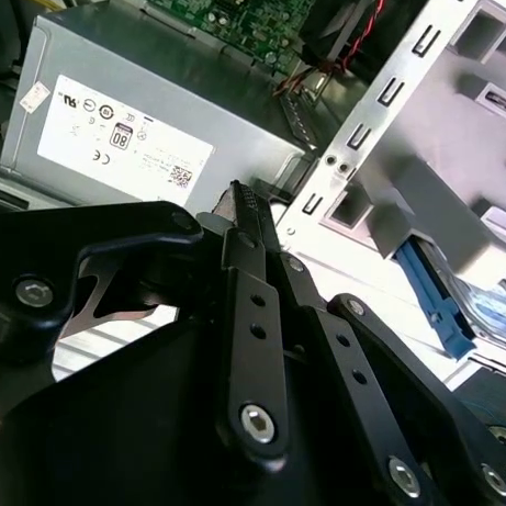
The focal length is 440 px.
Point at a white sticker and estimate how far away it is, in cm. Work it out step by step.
Position in the image: (99, 137)
Endpoints: (49, 114), (194, 182)
Apparent span = sqrt((194 - 49)^2 + (182 - 114)^2) = 160 px
Physical span: about 7.6 cm
Distance = focal length * physical span / apparent span = 440 * 7.6 / 160 = 20.9 cm
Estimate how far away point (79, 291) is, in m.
0.097
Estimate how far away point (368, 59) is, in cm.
18.4
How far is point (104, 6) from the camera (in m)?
0.267
